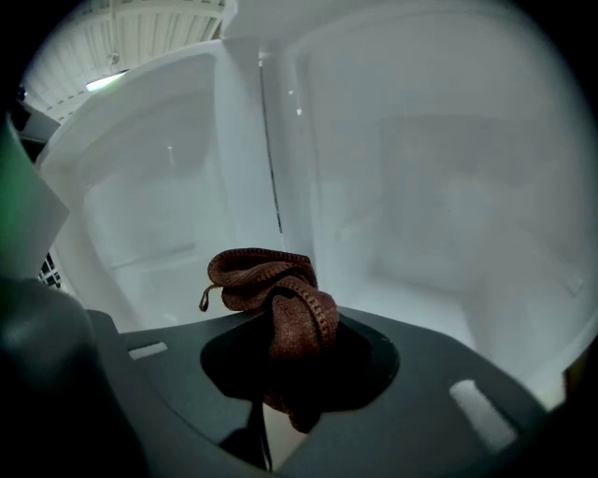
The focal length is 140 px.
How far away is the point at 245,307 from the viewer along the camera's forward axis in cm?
9.5

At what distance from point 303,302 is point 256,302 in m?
0.038

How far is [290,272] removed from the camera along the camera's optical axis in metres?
0.100

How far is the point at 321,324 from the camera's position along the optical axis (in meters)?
0.068

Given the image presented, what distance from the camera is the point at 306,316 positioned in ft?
0.241

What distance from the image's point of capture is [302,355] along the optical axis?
66 mm

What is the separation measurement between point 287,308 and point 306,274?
31 mm

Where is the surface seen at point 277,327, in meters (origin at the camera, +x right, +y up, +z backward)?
(-0.013, -0.055, -0.074)

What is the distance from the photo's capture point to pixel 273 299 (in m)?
0.090

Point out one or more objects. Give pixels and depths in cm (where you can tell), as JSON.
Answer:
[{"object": "cabinet", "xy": [430, 224]}, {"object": "bunched brown cloth", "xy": [277, 297], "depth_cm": 8.7}]

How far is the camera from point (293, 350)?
66 millimetres

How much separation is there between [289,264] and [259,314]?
4.0 cm

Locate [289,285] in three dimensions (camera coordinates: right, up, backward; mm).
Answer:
(-8, -33, -88)

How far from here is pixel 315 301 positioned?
7.6 centimetres
